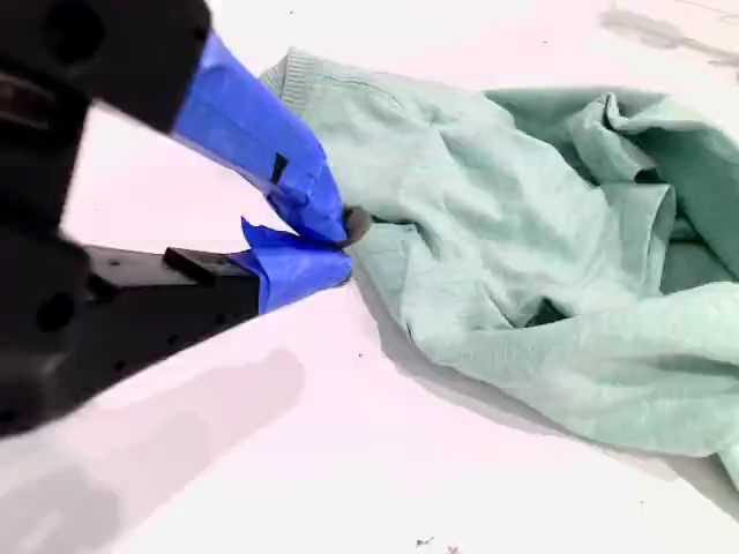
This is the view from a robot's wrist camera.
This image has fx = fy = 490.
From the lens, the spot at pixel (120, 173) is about 187 mm away.
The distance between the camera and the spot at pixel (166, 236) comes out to 168 mm.
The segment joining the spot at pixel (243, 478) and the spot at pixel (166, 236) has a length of 92 mm.
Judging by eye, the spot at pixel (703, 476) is 129 mm from the camera.
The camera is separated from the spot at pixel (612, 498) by 123 mm.
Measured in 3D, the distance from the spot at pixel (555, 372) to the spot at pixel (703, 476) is 48 mm.
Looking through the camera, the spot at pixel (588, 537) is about 117 mm away.
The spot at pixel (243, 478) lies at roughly 118 mm from the camera.
